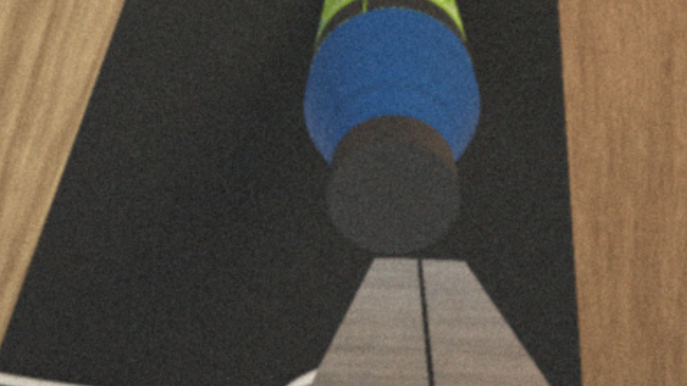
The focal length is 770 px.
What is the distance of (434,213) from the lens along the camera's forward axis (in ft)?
0.577

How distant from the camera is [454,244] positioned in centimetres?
37.0

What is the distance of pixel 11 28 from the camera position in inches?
12.71

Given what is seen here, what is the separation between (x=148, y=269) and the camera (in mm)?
386

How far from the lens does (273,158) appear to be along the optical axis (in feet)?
1.149

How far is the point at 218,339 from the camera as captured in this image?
1.339 ft

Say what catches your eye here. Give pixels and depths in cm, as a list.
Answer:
- bottle (390, 95): 18.6 cm

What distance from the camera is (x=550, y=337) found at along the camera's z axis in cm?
39.7
